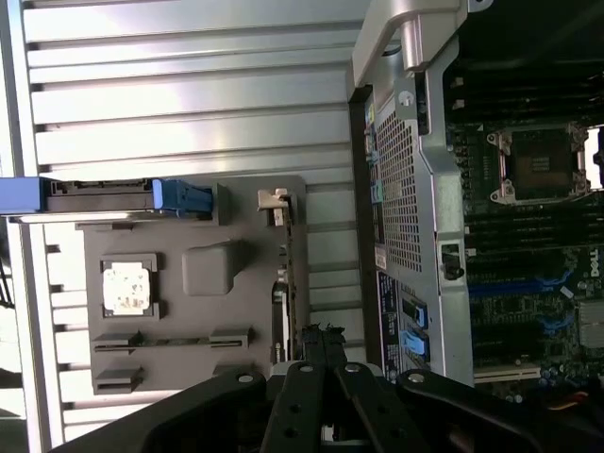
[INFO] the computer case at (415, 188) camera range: 22.8 cm
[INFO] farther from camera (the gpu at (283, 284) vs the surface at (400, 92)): the gpu at (283, 284)
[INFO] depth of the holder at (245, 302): 36.7 cm
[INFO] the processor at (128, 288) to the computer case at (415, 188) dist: 27.5 cm
